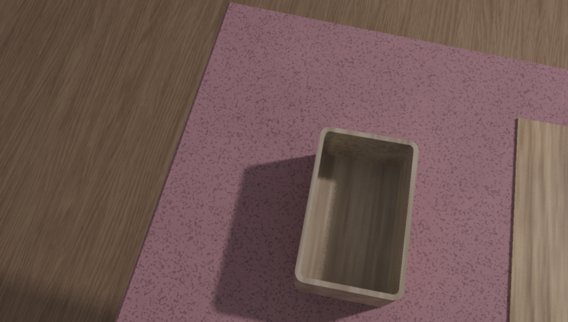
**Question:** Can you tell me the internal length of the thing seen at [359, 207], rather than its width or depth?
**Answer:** Approx. 0.085 meters

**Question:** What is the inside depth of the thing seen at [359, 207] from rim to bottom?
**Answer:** Approx. 0.037 meters

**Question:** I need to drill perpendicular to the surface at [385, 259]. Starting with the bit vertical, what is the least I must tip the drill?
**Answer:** Approx. 0°

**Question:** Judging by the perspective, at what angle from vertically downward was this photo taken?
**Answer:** Approx. 21°

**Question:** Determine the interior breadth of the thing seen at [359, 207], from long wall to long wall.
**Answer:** Approx. 0.051 meters

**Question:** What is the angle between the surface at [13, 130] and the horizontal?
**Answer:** Approx. 0°

